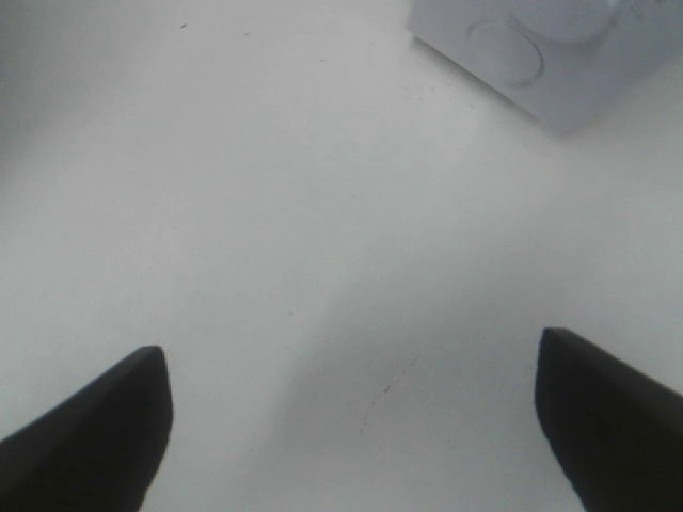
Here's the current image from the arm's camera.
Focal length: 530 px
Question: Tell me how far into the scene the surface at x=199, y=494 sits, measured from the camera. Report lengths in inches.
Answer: approximately 9.4 in

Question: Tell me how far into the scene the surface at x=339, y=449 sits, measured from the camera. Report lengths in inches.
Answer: approximately 9.8 in

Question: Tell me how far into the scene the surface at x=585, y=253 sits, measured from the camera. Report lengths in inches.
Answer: approximately 11.0 in

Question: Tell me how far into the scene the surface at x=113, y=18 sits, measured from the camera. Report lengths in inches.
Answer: approximately 10.4 in

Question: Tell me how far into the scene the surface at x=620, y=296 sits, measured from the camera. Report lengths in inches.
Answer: approximately 10.9 in

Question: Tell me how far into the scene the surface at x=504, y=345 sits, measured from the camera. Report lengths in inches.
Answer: approximately 10.5 in

